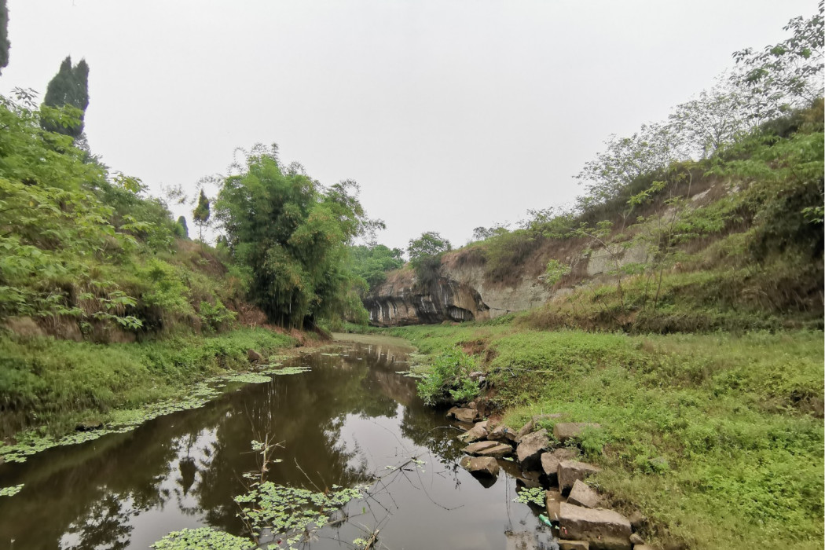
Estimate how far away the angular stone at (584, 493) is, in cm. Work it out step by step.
Opposite edges: (571, 489), (600, 502)
Actual size ≈ 33.6 cm
Apparent size = √((600 - 571)² + (502 - 489)²) = 32 px
Focal length ≈ 340 px
Distance = focal length × actual size / apparent size = 340 × 33.6 / 32 = 357.0 cm
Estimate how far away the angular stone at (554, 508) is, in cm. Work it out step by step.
Opposite edges: (555, 490), (555, 523)
Actual size ≈ 36.8 cm
Apparent size = 523 - 490 = 33 px
Distance = focal length × actual size / apparent size = 340 × 36.8 / 33 = 379.2 cm
